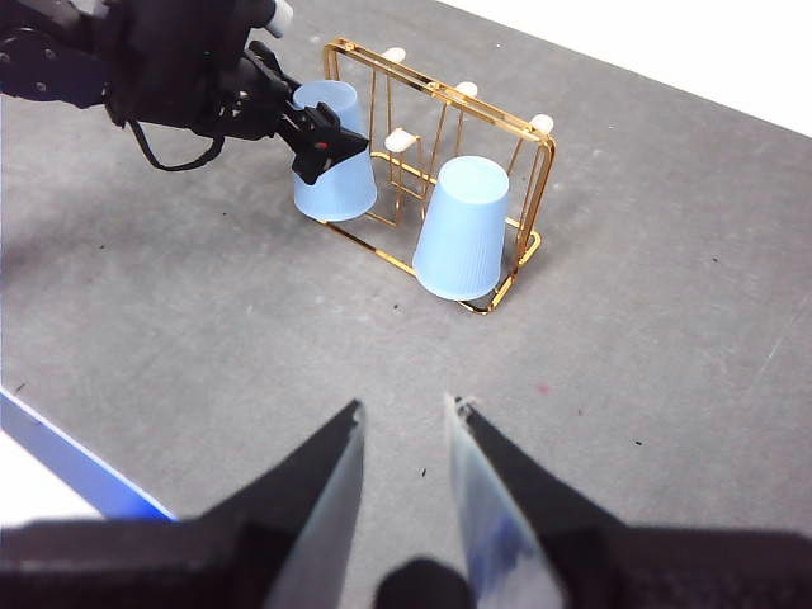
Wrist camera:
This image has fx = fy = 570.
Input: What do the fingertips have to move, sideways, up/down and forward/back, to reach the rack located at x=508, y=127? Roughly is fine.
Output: right: 73 mm, up: 38 mm, forward: 353 mm
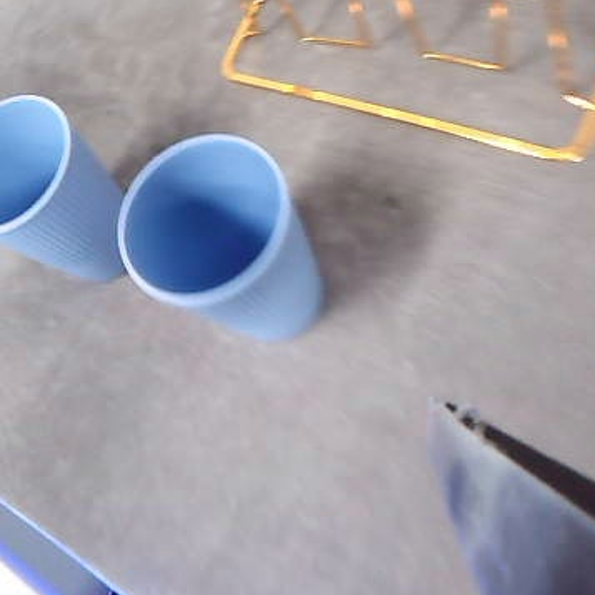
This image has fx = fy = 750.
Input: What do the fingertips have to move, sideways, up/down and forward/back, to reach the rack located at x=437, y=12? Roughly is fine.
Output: right: 142 mm, up: 55 mm, forward: 360 mm
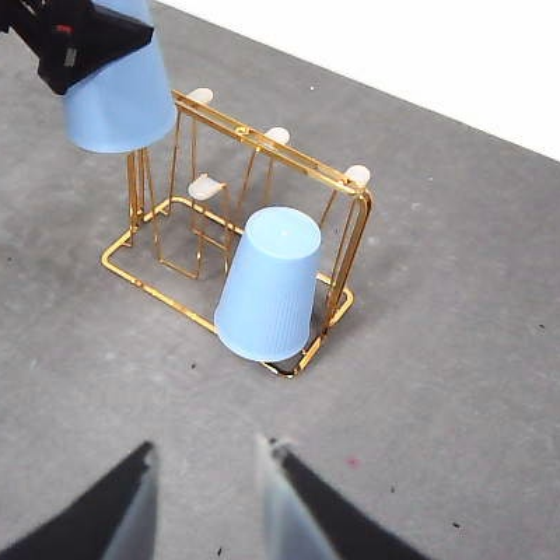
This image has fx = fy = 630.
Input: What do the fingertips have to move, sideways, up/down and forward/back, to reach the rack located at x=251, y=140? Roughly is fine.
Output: right: 25 mm, up: 36 mm, forward: 383 mm
